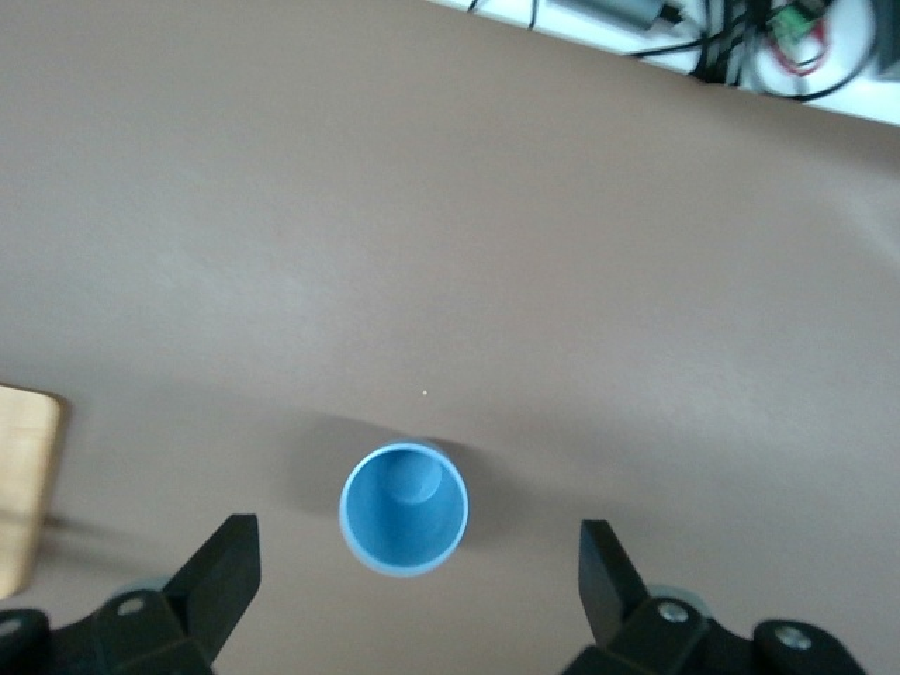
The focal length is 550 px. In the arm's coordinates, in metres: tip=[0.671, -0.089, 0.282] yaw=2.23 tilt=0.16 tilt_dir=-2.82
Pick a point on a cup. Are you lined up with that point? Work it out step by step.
Cup: at (404, 498)
Where the gripper would land: (424, 443)
Error right in the image ≈ -0.018 m
Error up in the image ≈ -0.043 m
Image right, in the arm's axes = (cos(yaw), sin(yaw)) = (cos(2.23), sin(2.23)) = (-0.612, 0.790)
Image up, in the arm's axes = (-sin(yaw), cos(yaw)) = (-0.790, -0.612)
Move = error right × image right + error up × image up = -0.018 × (-0.612, 0.790) + (-0.043) × (-0.790, -0.612) = (0.045, 0.012) m
New position = tip + move = (0.671, -0.089) + (0.045, 0.012) = (0.716, -0.077) m
Length of the move = √(0.045² + 0.012²) = 0.047 m
Lined up (within 0.02 m)? 0.047 ≥ 0.02, so no
